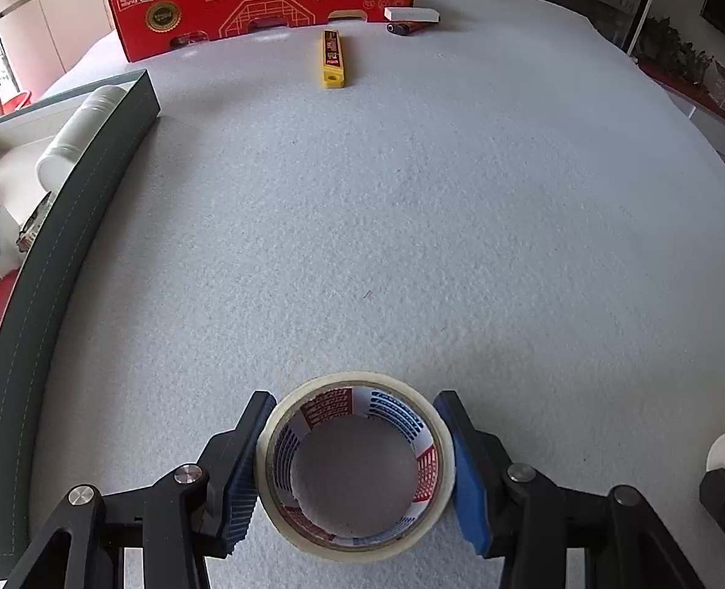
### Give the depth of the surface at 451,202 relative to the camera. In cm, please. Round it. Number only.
18

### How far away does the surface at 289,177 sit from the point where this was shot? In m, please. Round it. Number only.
0.18

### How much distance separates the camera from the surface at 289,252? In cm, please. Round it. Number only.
16

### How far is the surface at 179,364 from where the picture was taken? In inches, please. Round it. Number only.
5

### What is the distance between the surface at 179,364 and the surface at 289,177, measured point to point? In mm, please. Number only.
105

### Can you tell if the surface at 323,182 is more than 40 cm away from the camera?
No

